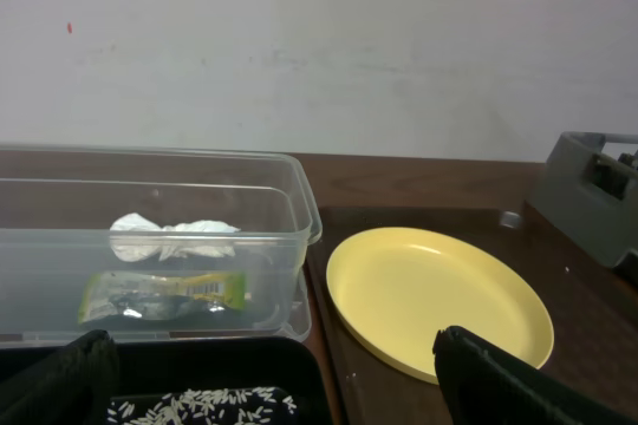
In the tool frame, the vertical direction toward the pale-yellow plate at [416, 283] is down.
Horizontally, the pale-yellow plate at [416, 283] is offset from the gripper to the right.
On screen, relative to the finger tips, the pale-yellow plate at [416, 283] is higher.
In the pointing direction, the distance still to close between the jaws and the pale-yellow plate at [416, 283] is 0.224 metres.
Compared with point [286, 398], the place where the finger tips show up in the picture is higher.
